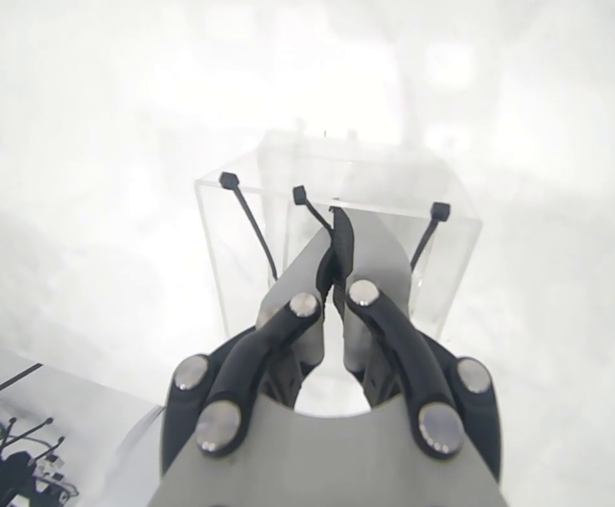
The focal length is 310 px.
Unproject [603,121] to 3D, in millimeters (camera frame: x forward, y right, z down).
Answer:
(82, 99, -44)

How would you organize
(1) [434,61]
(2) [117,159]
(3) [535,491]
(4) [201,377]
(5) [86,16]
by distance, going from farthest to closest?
(3) [535,491], (2) [117,159], (5) [86,16], (1) [434,61], (4) [201,377]

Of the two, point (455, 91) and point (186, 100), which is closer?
point (455, 91)

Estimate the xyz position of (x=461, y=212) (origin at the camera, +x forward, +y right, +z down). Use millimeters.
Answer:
(116, 67, -18)

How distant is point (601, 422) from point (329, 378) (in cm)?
17.5

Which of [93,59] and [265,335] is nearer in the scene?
[265,335]

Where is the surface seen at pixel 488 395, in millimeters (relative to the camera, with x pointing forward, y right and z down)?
(59, 39, 30)

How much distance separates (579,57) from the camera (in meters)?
0.075

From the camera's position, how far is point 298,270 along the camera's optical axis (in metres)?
0.088

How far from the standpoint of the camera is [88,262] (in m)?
0.217

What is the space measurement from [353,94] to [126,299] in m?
0.218

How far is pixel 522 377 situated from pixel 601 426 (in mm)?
70

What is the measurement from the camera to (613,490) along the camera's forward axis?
0.681 feet

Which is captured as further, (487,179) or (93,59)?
(93,59)

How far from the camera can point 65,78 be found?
0.445ft

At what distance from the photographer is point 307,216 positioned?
14.0 cm

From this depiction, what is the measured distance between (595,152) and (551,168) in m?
0.013

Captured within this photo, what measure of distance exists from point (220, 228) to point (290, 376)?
0.106 m

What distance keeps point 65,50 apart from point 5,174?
0.342 feet

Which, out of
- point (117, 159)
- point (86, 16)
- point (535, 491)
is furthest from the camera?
point (535, 491)

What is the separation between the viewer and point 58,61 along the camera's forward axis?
13.1cm

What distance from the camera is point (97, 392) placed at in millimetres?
2402

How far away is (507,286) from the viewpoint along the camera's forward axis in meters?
0.131
